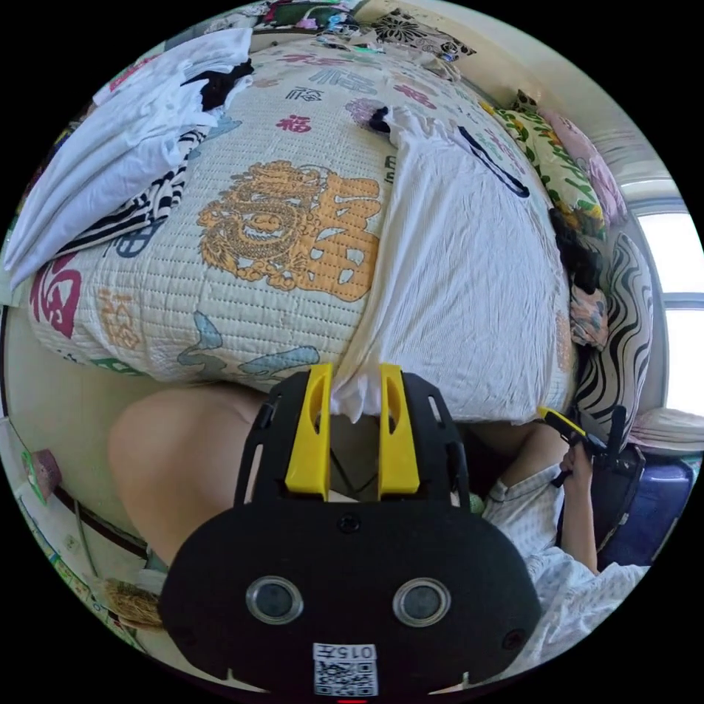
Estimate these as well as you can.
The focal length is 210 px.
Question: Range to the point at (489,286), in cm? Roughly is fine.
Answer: 32 cm.

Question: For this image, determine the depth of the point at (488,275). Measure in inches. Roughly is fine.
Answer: 13 in.

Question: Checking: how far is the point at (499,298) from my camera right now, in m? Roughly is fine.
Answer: 0.33 m.

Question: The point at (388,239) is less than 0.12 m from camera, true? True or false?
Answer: False.

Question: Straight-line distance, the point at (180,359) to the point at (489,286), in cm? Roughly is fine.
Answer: 48 cm.

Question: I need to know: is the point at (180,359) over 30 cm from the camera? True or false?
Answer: False.

